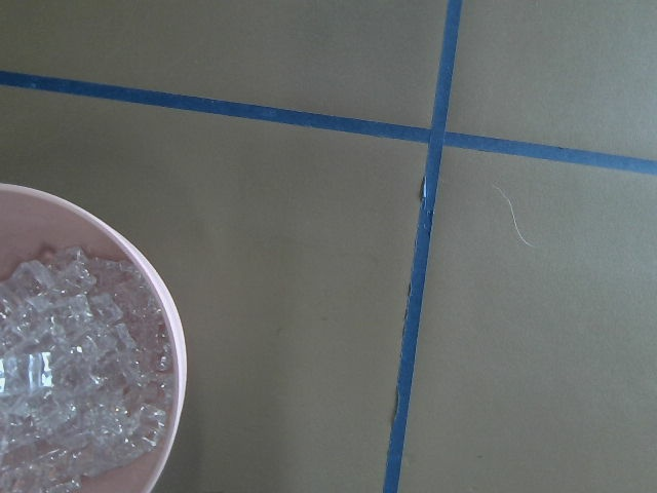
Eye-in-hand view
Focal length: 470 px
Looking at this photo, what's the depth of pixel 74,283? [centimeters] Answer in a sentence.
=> I'd estimate 29.8 centimetres.
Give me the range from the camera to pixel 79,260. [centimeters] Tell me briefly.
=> Somewhere near 30.6 centimetres.
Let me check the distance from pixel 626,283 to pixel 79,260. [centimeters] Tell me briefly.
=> About 37.6 centimetres apart.
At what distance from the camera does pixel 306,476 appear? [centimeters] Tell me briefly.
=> 33.5 centimetres from the camera.
